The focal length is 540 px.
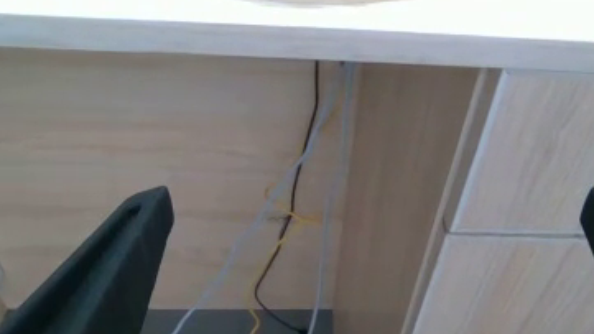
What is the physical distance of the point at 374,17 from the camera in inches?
11.63

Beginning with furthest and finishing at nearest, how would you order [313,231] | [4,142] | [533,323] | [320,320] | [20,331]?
1. [320,320]
2. [313,231]
3. [4,142]
4. [533,323]
5. [20,331]

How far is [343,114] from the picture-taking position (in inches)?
32.37

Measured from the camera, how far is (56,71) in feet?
2.618

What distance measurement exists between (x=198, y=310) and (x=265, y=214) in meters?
0.322

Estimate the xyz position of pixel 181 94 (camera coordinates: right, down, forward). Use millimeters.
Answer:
(-165, -102, 815)

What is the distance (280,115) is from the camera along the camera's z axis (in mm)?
835

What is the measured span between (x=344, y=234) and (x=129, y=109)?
394mm

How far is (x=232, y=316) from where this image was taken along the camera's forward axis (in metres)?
1.139

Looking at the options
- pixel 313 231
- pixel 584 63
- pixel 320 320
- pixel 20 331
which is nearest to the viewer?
pixel 20 331

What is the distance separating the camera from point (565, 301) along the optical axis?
427 mm

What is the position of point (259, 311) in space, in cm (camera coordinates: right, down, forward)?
(-8.1, 31.1, 114.3)

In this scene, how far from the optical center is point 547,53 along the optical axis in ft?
0.930

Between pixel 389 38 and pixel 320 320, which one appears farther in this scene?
pixel 320 320

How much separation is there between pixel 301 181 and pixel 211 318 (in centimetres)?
41.4

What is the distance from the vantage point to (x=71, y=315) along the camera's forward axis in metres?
0.090

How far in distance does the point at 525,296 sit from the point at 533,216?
8.4 centimetres

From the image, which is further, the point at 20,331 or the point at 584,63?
the point at 584,63

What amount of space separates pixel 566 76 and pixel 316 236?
746 millimetres

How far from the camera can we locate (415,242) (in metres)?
0.438

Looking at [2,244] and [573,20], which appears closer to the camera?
[573,20]

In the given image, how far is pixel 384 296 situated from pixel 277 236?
47.0cm

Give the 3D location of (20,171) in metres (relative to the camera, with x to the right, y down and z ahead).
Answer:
(-0.450, 0.011, 0.924)
